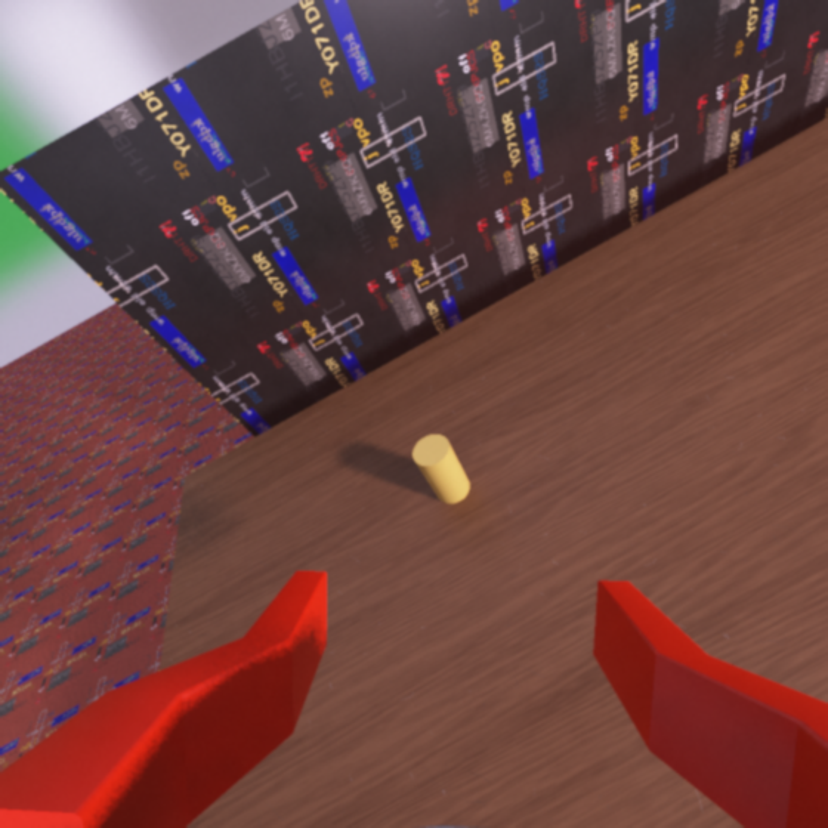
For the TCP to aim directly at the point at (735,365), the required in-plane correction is 10.3 inches to the right and 2.9 inches up.
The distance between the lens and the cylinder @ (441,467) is 13.5 inches.
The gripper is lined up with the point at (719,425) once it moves 9.0 inches to the right and 1.0 inches up.
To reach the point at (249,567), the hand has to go left.
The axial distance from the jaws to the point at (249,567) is 11.3 inches.
